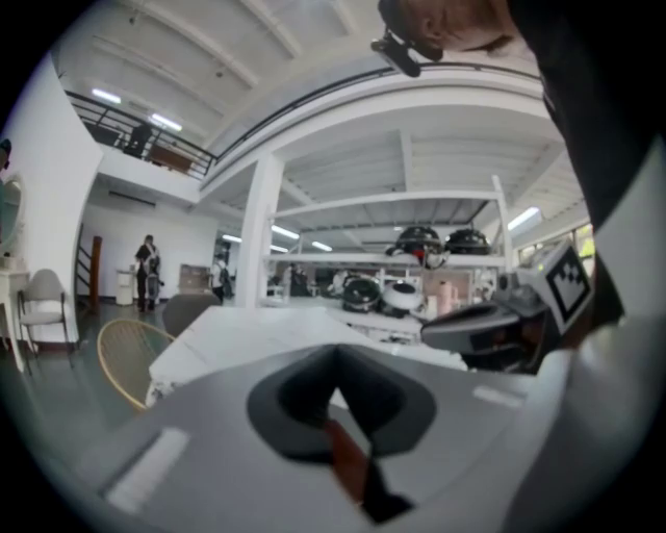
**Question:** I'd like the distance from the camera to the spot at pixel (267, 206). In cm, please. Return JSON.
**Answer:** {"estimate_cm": 147.0}

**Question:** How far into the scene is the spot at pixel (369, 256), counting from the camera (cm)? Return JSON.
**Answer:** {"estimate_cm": 96.3}

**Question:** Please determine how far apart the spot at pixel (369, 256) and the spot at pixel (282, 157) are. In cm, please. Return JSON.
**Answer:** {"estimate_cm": 153.8}

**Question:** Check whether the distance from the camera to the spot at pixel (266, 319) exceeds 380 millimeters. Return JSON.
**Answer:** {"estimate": true}

